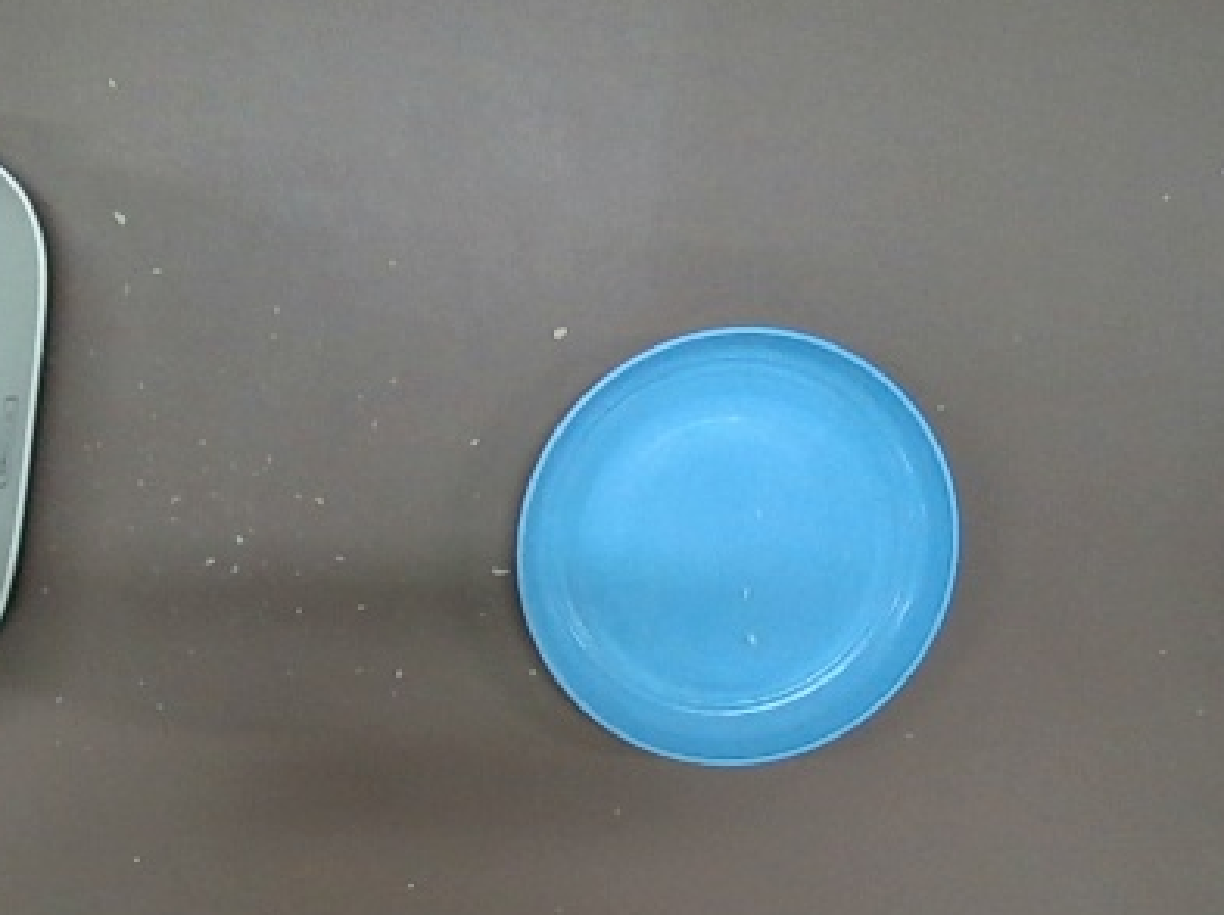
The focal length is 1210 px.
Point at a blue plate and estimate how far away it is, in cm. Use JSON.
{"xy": [736, 527], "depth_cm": 55.1}
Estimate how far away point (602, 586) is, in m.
0.552
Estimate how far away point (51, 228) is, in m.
0.518
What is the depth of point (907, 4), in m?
0.515
